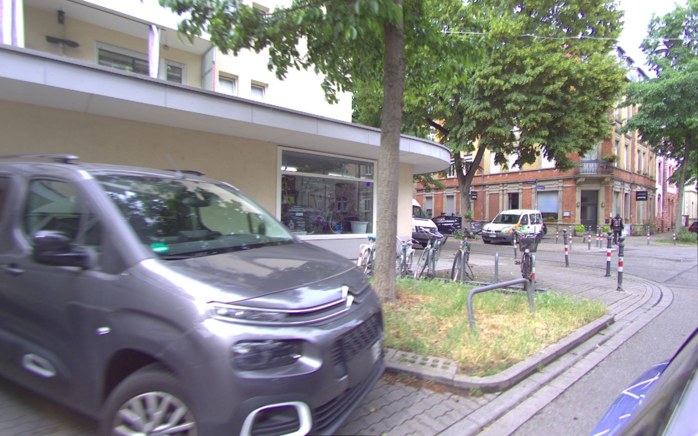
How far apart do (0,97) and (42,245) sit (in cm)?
557

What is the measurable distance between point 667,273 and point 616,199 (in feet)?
69.7

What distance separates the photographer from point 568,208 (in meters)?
27.1

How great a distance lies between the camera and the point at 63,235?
2.04 meters

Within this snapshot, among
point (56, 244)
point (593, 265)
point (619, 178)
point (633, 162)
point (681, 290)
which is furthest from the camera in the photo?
point (633, 162)

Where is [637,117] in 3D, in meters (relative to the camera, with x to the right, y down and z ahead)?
(17.19, -5.42, 21.19)

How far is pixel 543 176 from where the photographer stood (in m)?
28.7

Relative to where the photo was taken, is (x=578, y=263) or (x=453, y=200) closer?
(x=578, y=263)

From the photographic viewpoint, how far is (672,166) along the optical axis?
3948 cm

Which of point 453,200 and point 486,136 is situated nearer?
point 486,136

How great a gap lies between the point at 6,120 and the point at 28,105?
1.24 ft

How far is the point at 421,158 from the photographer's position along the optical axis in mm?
11200

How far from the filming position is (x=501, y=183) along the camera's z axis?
31.9 metres

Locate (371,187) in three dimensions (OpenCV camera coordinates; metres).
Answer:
(0.86, -0.79, 11.24)

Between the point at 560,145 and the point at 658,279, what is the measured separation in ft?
31.5

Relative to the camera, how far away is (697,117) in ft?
63.5

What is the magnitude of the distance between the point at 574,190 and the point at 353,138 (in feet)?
81.1

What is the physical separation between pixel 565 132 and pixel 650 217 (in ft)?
79.6

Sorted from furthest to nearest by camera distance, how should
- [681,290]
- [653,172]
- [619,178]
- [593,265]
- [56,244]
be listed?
[653,172]
[619,178]
[593,265]
[681,290]
[56,244]

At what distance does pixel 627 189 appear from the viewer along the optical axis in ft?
93.1

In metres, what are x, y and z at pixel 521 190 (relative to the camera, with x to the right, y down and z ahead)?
(14.88, -1.92, 30.31)

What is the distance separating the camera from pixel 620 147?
27.8 meters
